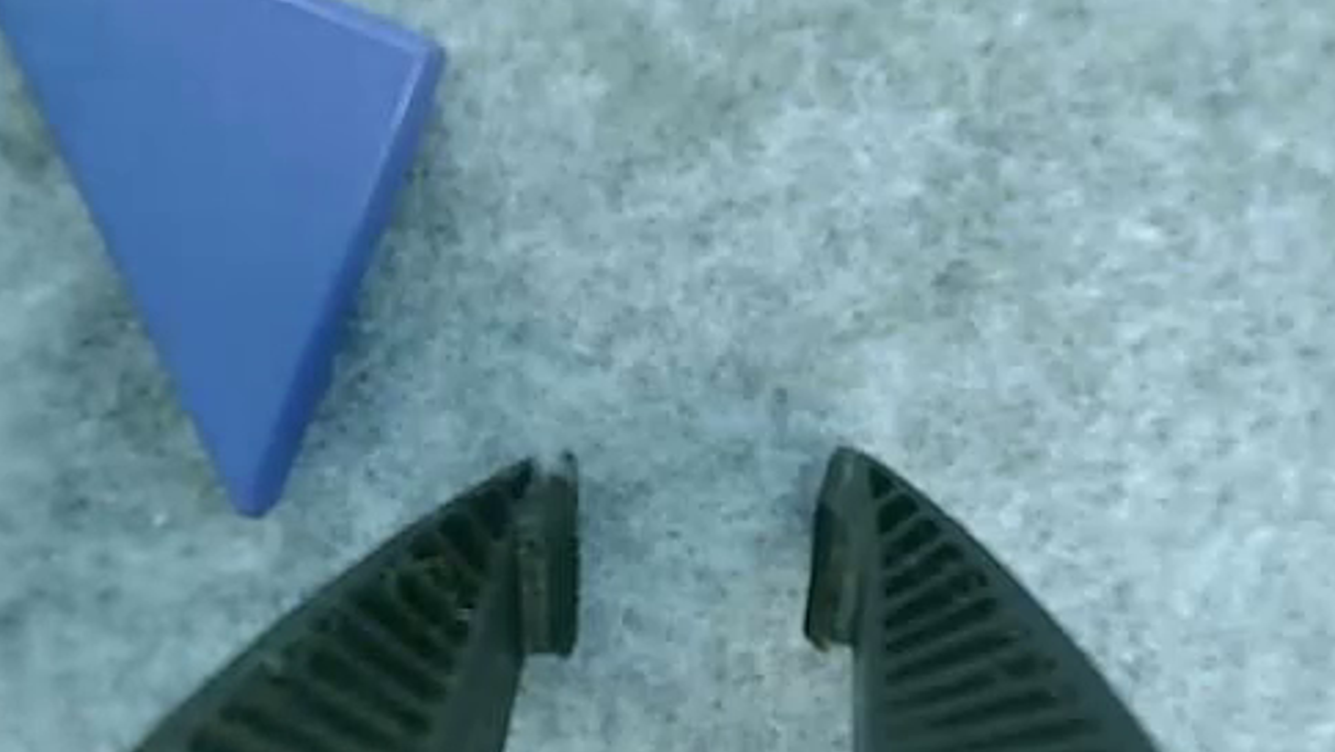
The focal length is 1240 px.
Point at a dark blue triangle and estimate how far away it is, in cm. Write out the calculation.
Pixel: (232, 111)
Opposite edges: (80, 186), (399, 30)
Apparent size = √((399 − 80)² + (186 − 30)²) = 355 px
Physical size ≈ 3.0 cm
Distance = focal length × physical size ÷ apparent size = 1240 × 3.0 ÷ 355 = 10.5 cm
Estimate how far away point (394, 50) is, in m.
0.106
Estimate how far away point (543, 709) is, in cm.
12.1
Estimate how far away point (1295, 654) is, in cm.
12.1
